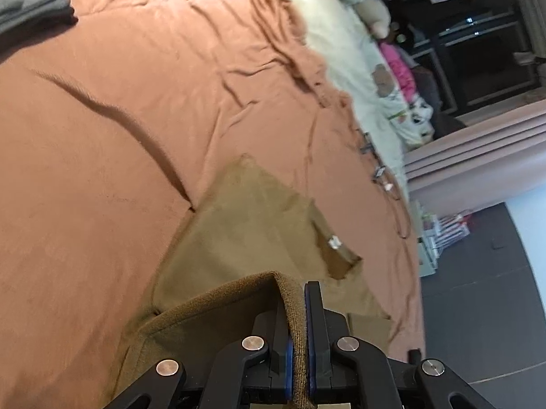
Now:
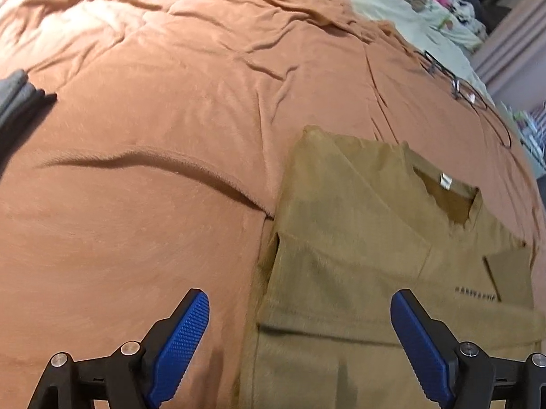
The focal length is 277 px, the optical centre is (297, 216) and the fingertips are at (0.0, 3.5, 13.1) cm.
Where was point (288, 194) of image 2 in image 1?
[212, 197]
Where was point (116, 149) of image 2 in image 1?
[104, 98]
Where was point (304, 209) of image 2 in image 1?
[220, 213]
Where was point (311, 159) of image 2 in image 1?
[238, 179]
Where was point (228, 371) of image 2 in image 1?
[125, 313]
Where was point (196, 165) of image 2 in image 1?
[157, 143]
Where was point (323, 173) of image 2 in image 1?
[243, 193]
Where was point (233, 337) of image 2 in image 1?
[136, 287]
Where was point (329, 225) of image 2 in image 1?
[233, 233]
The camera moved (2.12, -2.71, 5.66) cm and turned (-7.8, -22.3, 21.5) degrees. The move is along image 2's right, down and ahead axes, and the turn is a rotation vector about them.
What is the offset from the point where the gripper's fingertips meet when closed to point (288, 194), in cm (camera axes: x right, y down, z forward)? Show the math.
In image 1: (212, 197)
Lens distortion: too large to triangulate
Depth ≈ 24.8 cm
Right of the camera = (x - centre x) * depth / focal length = (288 - 297) * 24.8 / 277 = -0.8 cm
Down from the camera = (y - centre y) * depth / focal length = (194 - 216) * 24.8 / 277 = -2.0 cm
From the fingertips = (right, down, depth) - fingertips = (-0.8, -2.0, 24.8) - (0.0, 3.5, 13.1) = (-0.8, -5.5, 11.7) cm
Between the fingers? no
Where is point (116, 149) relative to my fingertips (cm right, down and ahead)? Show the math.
In image 1: (104, 98)
Lens distortion: too large to triangulate
Depth ≈ 19.6 cm
Right of the camera ≈ -15.5 cm
Down from the camera ≈ -5.7 cm
From the fingertips = (right, down, depth) - fingertips = (-15.5, -5.7, 19.6) - (0.0, 3.5, 13.1) = (-15.5, -9.2, 6.5) cm
Between the fingers? no
